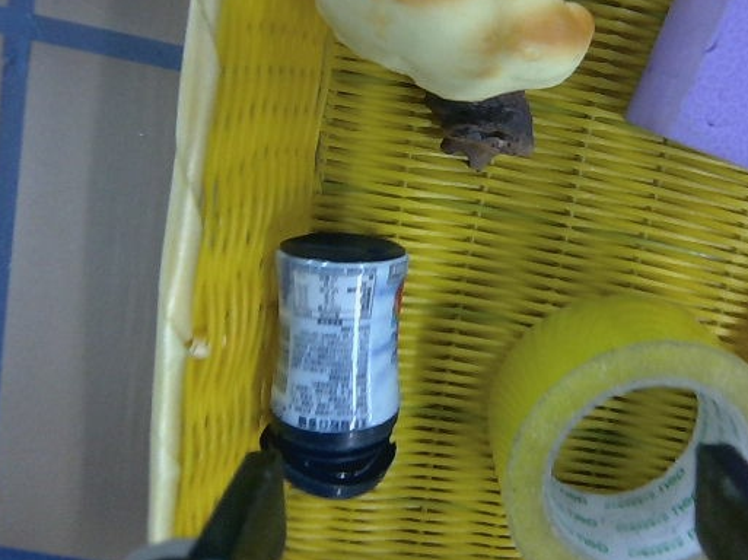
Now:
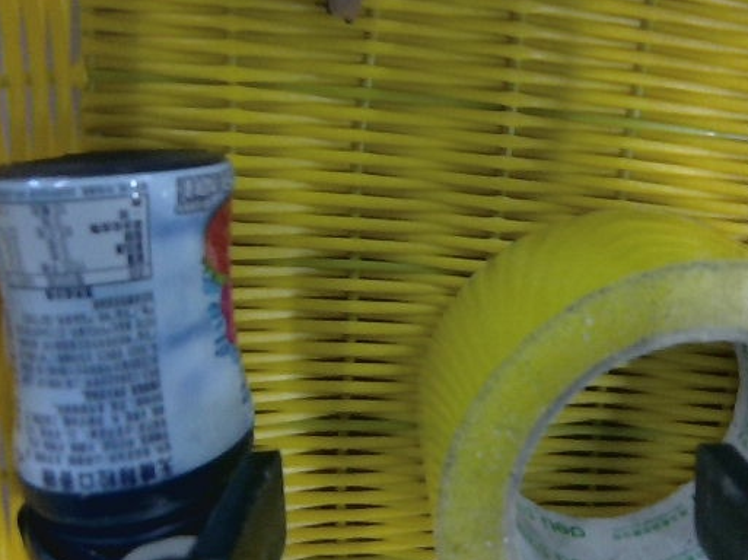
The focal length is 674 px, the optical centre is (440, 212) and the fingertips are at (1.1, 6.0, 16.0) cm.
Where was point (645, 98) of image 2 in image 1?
[651, 226]
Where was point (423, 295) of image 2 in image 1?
[499, 335]
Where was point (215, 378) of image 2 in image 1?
[389, 375]
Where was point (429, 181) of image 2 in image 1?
[511, 264]
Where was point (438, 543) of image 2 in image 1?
[503, 486]
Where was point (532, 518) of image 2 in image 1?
[555, 486]
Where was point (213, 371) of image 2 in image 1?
[389, 371]
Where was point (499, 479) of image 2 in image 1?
[544, 451]
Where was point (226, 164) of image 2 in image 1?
[406, 253]
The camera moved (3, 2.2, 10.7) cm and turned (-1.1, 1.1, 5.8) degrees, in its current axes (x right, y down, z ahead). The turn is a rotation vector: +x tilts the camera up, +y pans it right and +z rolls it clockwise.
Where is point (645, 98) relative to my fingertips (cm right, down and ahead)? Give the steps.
Match in image 1: (651, 226)
Lens distortion: small
Without the rotation = (651, 226) rotated by (1.1, -1.1, -5.8) degrees = (637, 192)
Shift in y = 192 - 98 = 94 px
Pixels from centre = 192 - 212 = -20 px
Depth = (focal length × move down - pixels from centre × move ahead) / shift = (674 × 2.2 - (-20) × 10.7) / 94 = (1482.8 - (-214)) / 94 = 1696.8 / 94 = 18.1 cm
Right of the camera = (x - centre x) × depth / focal length = (645 - 440) × 18.1 / 674 = 5.5 cm
Down from the camera = (y - centre y) × depth / focal length = (98 - 212) × 18.1 / 674 = -3.1 cm
Offset = (right, down, depth) - fingertips = (5.5, -3.1, 18.1) - (1.1, 6.0, 16.0) = (4.4, -9.1, 2.1) cm
Would closing now pinch that exact spot? no
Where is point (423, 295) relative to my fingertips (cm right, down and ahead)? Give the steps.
Match in image 1: (499, 335)
Lens distortion: small
Without the rotation = (499, 335) rotated by (1.1, -1.1, -5.8) degrees = (497, 316)
Shift in x = 497 - 423 = 74 px
Pixels from centre = 497 - 440 = 57 px
Depth = (focal length × move right - pixels from centre × move ahead) / shift = (674 × 3 - 57 × 10.7) / 74 = (2022 - 609.9) / 74 = 1412.1 / 74 = 19.1 cm
Right of the camera = (x - centre x) × depth / focal length = (423 - 440) × 19.1 / 674 = -0.5 cm
Down from the camera = (y - centre y) × depth / focal length = (295 - 212) × 19.1 / 674 = 2.4 cm
Offset = (right, down, depth) - fingertips = (-0.5, 2.4, 19.1) - (1.1, 6.0, 16.0) = (-1.6, -3.6, 3.1) cm
Would closing now pinch that exact spot? no
